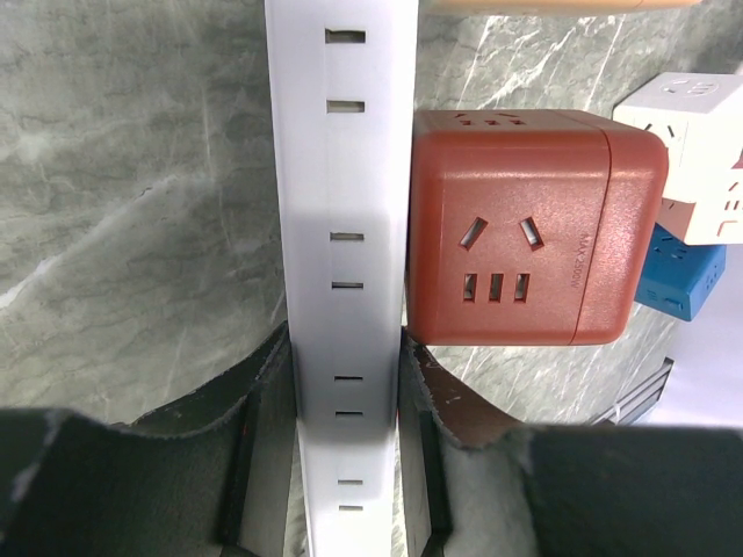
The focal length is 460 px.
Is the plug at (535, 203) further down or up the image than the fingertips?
Up.

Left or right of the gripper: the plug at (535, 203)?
Right.

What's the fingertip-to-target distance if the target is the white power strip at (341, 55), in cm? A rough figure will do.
9 cm.

